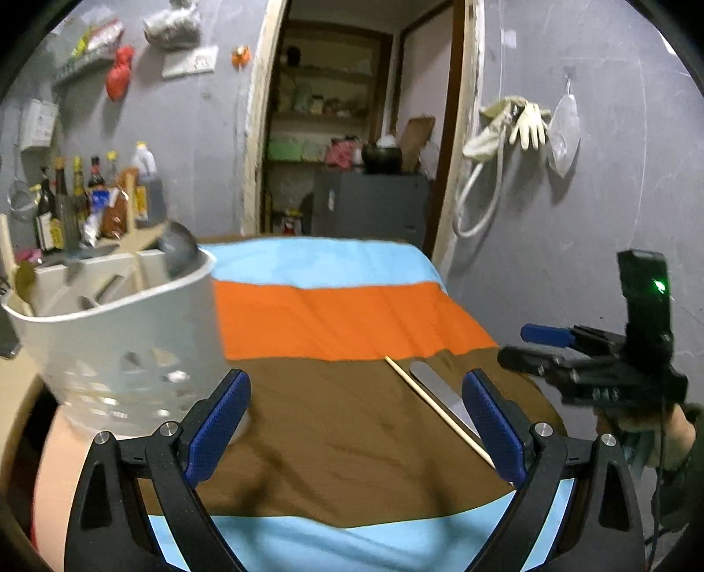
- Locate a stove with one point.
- No stove in view, so I can't say.
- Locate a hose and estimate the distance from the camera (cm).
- (x=506, y=128), 63.4 cm
